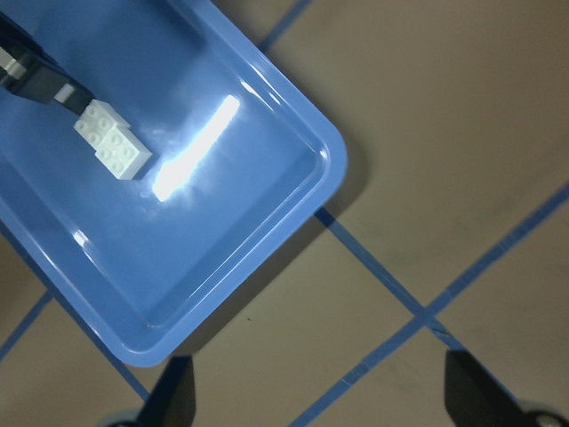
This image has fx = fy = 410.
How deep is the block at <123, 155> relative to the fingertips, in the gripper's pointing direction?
19.9 cm
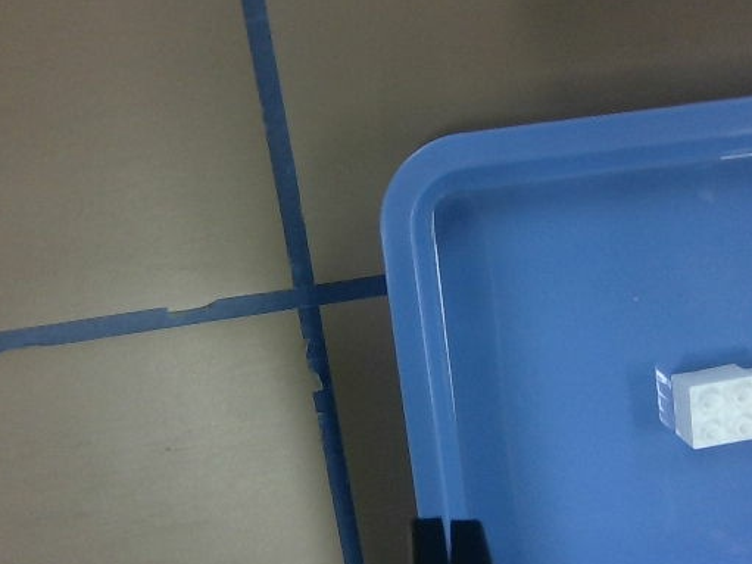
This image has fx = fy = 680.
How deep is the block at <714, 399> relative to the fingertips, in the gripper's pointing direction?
15.8 cm
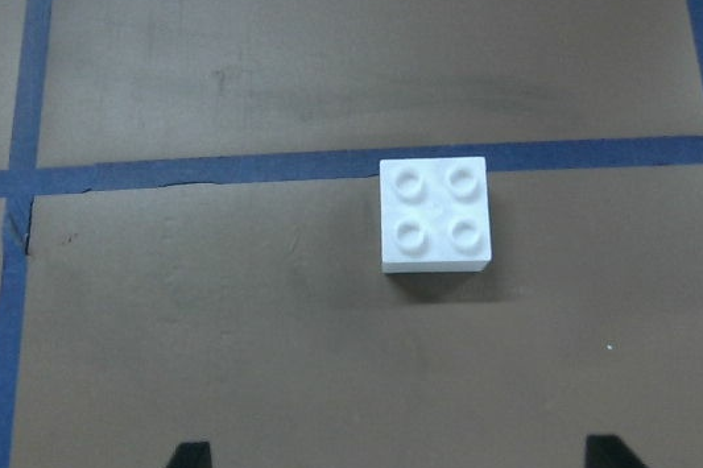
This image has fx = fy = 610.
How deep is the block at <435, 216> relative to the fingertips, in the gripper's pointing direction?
2.8 cm
